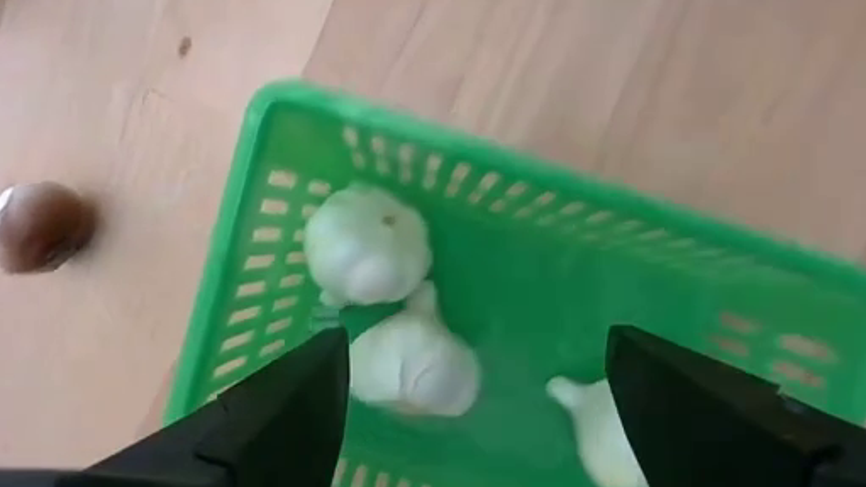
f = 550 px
Measuring sideways from the green basket at <285, 139>, which edge of the frame, right or left, could a ruler reach only in the longest distance?
right

Turn this photo upside down. Is the brown mushroom at <34, 226> then to the left or right of the gripper?
right

